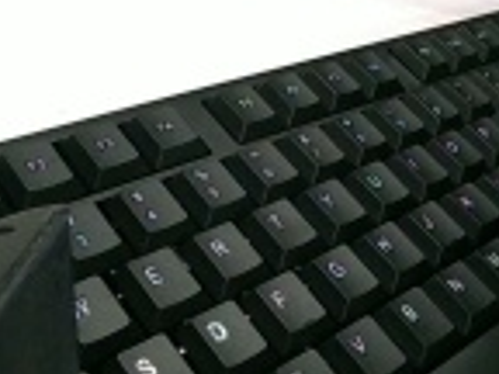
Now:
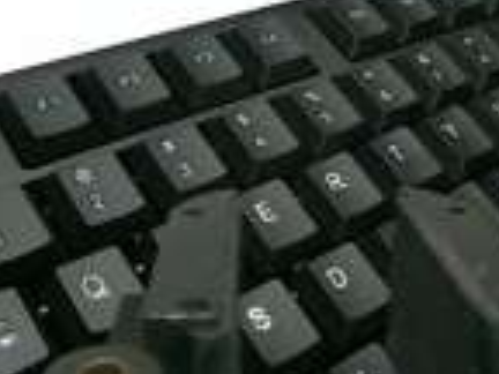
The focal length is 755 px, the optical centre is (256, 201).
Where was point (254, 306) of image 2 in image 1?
[141, 358]
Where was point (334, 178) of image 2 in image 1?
[218, 244]
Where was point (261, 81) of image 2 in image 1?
[157, 162]
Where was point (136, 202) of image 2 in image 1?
hidden
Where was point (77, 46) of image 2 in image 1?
out of view
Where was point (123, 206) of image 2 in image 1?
hidden
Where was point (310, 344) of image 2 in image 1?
out of view
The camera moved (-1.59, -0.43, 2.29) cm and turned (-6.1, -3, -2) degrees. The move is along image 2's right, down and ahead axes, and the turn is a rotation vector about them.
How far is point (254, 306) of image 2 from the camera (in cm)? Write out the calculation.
Same point in image 1: (141, 358)
Lens distortion: small
Corrected for the turn = (141, 358) rotated by (6.1, 3, 2) degrees = (179, 272)
Shift in x = 179 - 254 = -75 px
Pixels from centre = 179 - 256 = -77 px
Depth = (focal length · move right - pixels from centre · move ahead) / shift = (755 · (-1.59) - (-77) · 2.29) / (-75) = (-1200.45 - (-176.33)) / (-75) = -1024.12 / (-75) = 13.7 cm
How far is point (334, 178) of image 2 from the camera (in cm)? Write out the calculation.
Same point in image 1: (218, 244)
Lens distortion: small
Corrected for the turn = (218, 244) rotated by (6.1, 3, 2) degrees = (258, 163)
Shift in x = 258 - 334 = -76 px
Pixels from centre = 258 - 256 = 2 px
Depth = (focal length · move right - pixels from centre · move ahead) / shift = (755 · (-1.59) - 2 · 2.29) / (-76) = (-1200.45 - 4.58) / (-76) = -1205.03 / (-76) = 15.9 cm
